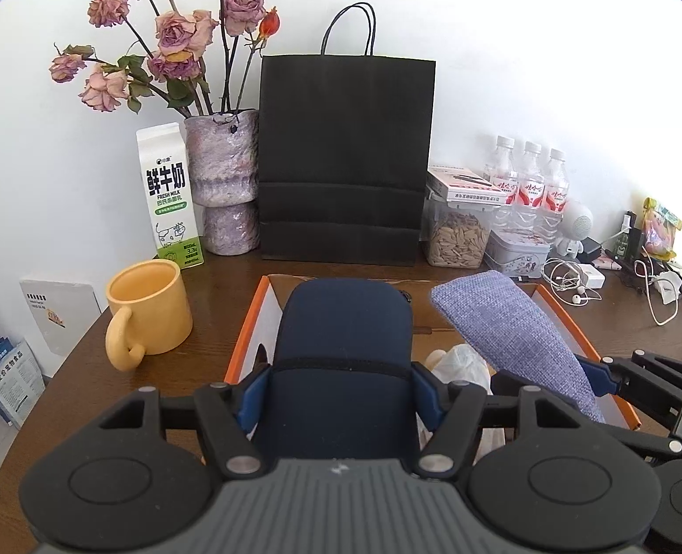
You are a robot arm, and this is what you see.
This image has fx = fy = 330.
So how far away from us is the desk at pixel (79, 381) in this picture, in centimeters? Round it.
27 cm
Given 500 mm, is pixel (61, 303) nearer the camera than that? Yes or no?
No
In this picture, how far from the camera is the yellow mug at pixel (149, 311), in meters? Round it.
0.30 m
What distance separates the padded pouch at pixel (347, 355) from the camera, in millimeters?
136 mm
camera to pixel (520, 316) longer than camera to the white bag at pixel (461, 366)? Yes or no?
No
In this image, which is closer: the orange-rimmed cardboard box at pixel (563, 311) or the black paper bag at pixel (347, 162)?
The orange-rimmed cardboard box
